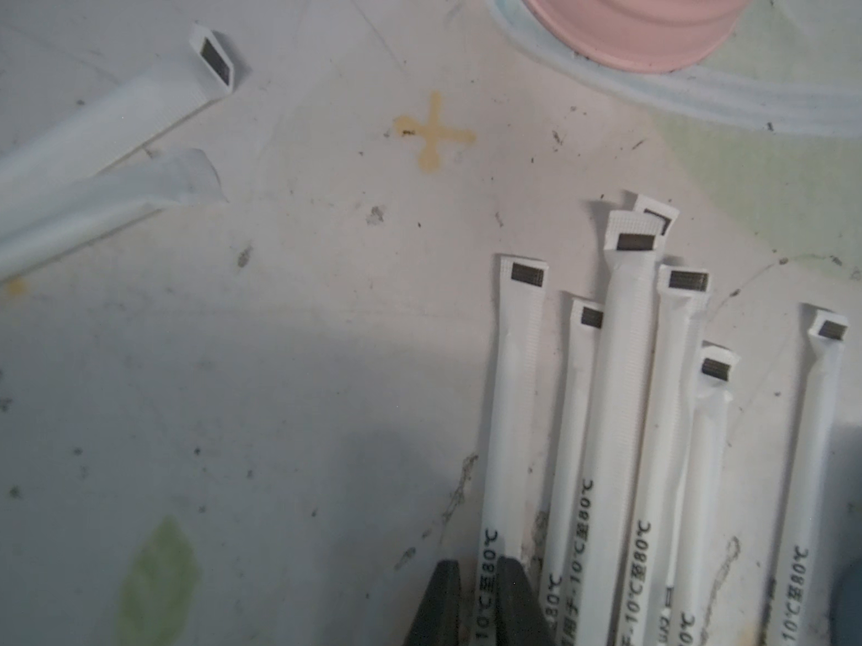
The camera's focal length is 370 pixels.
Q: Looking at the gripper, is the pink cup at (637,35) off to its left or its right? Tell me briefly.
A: To grasp the pink cup at (637,35), the jaws have to slide right.
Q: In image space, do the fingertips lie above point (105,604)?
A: Yes.
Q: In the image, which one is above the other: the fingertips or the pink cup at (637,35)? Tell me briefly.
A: In the image, the pink cup at (637,35) is above the fingertips.
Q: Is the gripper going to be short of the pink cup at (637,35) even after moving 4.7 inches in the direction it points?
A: No.
